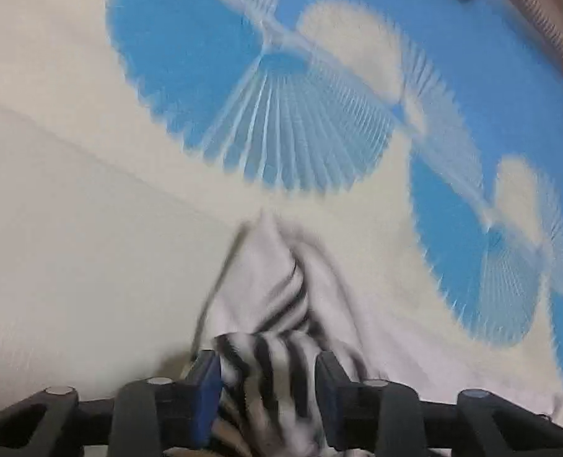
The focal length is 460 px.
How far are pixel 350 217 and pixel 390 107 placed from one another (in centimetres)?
15.3

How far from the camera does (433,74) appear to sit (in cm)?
52.1

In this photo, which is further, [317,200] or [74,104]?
[317,200]

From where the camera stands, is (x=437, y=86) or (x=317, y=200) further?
(x=437, y=86)

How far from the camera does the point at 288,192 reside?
1.043 feet

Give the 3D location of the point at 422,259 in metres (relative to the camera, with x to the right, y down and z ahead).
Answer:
(0.123, 0.026, 0.388)

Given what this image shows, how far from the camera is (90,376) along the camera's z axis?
8.01 inches

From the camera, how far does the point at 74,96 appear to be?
0.24 meters

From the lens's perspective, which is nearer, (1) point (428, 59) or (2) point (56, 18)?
(2) point (56, 18)

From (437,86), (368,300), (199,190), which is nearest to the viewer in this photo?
(199,190)

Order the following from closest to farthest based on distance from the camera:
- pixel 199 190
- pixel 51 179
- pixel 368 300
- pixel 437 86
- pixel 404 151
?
1. pixel 51 179
2. pixel 199 190
3. pixel 368 300
4. pixel 404 151
5. pixel 437 86

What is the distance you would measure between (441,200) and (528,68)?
58.5 centimetres

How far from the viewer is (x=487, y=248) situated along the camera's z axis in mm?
467

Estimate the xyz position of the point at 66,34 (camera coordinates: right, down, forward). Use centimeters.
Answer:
(-13.5, -12.4, 25.1)

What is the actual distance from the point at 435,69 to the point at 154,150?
16.05 inches

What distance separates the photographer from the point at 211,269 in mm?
263

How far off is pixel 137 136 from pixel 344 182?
16.7 centimetres

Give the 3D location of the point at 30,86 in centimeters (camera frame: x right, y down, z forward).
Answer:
(-14.4, -8.4, 22.8)

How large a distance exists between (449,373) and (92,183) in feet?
0.99

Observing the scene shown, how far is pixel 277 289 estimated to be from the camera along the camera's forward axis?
258 mm

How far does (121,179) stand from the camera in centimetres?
24.7

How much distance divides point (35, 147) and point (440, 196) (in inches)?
14.39

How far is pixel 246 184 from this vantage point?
0.30 metres
